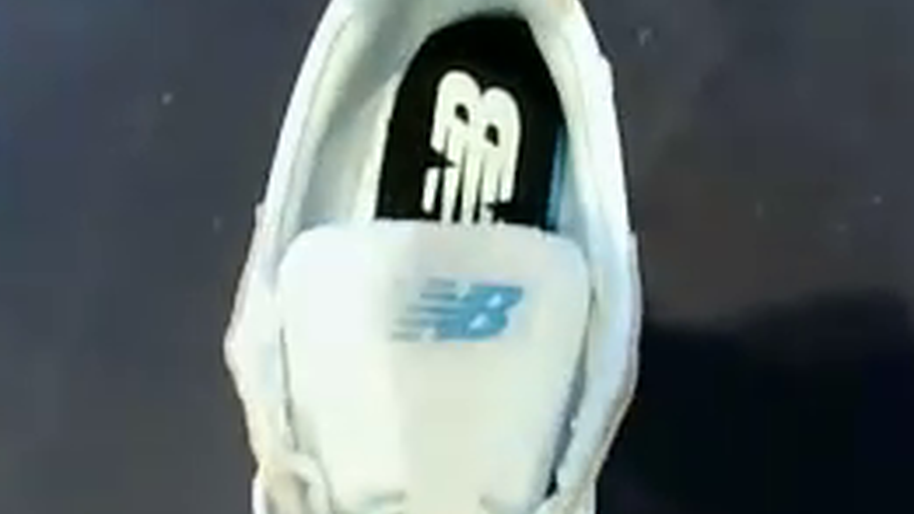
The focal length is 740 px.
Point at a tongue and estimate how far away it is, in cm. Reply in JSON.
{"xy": [432, 340], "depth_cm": 16.9}
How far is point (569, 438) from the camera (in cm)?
17.2
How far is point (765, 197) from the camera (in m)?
0.24
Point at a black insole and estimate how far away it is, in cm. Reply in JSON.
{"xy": [471, 159], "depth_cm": 21.0}
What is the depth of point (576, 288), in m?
0.17
